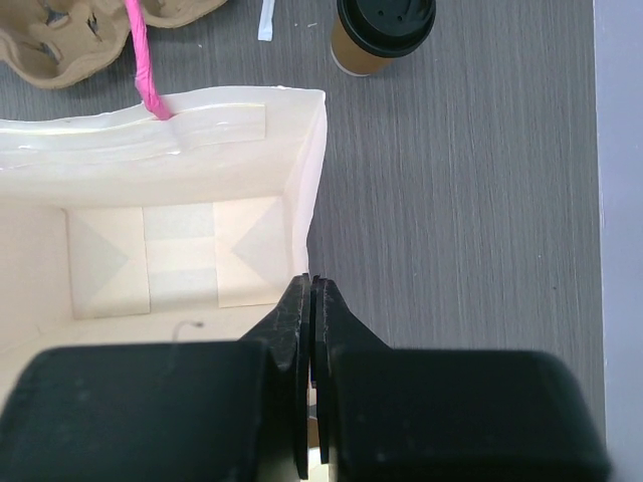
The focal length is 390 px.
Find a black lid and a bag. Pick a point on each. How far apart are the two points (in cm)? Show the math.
Black lid: pixel (389, 29), depth ≈ 32.6 cm
Bag: pixel (151, 230), depth ≈ 32.7 cm
Offset in the image plane ≈ 26.0 cm
Depth offset = 32.7 − 32.6 = 0.1 cm
Distance = √(offset in the image plane² + depth offset²) = √(26.0² + 0.1²) = 26.0 cm
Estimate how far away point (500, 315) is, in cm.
48.0
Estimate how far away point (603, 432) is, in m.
0.523
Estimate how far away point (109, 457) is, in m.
0.029
